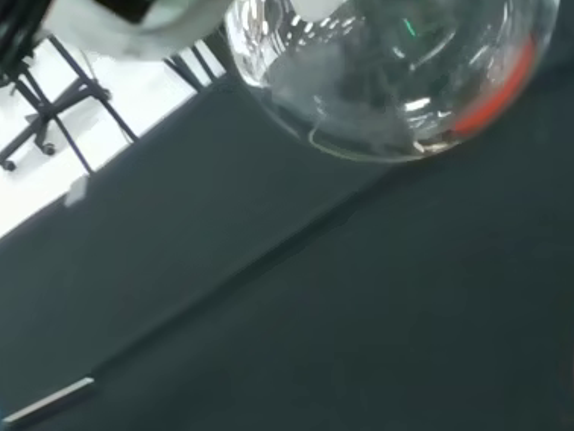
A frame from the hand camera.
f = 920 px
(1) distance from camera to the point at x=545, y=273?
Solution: Around 34.1 cm.
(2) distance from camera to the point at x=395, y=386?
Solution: Around 34.0 cm.
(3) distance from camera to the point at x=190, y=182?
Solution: Around 63.0 cm.
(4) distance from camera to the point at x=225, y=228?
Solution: Around 53.7 cm.
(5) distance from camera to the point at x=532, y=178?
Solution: Around 39.3 cm.
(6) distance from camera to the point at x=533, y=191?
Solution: Around 38.5 cm.
